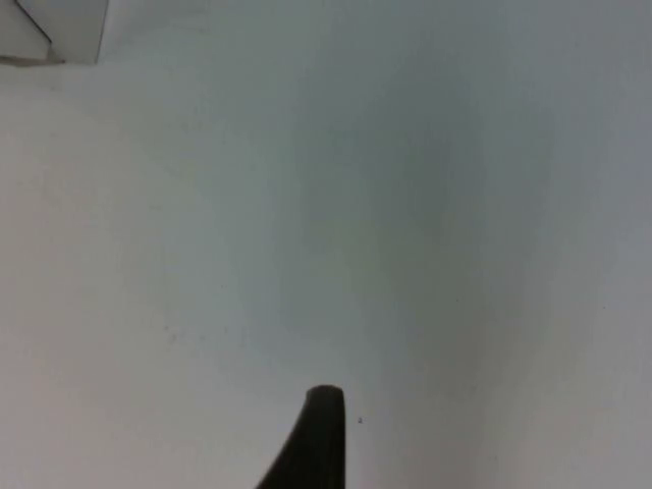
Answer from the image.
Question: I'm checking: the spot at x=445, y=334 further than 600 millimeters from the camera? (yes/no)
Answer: No.

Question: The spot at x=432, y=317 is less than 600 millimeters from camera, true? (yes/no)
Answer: Yes.

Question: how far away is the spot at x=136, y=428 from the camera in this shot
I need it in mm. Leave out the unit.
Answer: 335

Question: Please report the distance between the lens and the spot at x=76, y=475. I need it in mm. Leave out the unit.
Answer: 330

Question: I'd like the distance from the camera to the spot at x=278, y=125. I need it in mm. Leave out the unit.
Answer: 373

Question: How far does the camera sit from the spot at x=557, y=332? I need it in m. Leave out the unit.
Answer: 0.344

